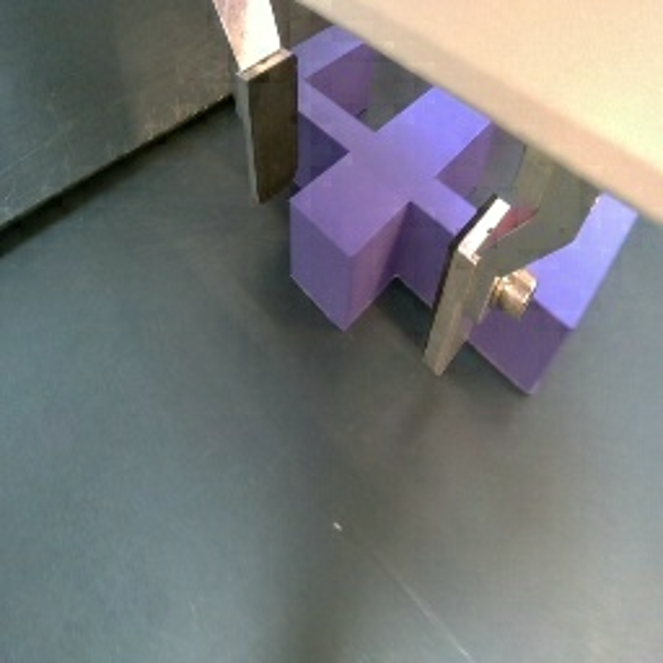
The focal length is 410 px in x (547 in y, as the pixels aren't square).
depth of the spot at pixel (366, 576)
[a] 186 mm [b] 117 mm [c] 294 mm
[b]
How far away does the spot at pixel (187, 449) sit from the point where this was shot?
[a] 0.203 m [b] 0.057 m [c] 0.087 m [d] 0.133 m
[d]
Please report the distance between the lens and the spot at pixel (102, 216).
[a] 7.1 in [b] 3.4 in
[a]
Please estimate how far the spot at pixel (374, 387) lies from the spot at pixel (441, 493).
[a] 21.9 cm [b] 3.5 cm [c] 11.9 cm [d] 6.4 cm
[b]
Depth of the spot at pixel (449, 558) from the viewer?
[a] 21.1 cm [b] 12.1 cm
[b]
